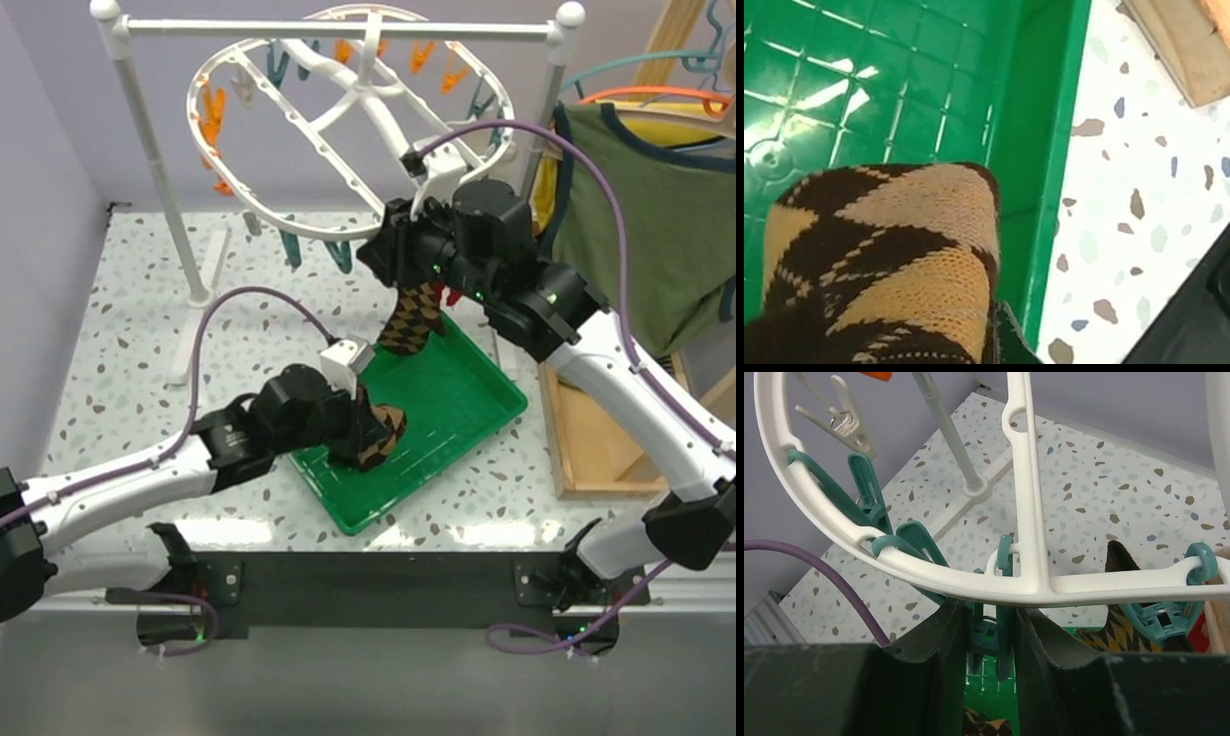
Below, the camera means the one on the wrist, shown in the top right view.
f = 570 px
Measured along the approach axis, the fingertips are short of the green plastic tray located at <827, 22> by 7.3 inches.
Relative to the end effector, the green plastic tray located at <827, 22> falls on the left.
